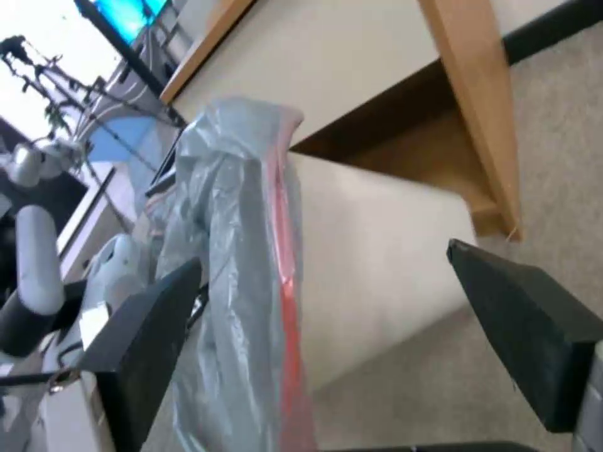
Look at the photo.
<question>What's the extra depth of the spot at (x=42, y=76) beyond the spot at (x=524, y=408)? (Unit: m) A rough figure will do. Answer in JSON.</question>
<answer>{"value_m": 1.70}</answer>
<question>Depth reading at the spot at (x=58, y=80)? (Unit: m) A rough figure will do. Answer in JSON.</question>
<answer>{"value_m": 2.17}</answer>
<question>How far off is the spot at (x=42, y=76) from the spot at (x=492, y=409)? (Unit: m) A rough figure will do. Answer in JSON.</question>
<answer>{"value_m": 2.78}</answer>
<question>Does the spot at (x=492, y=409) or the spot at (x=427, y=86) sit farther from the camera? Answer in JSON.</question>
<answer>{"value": "spot at (x=427, y=86)"}</answer>
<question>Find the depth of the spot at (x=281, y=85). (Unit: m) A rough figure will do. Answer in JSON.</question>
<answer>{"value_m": 0.41}</answer>
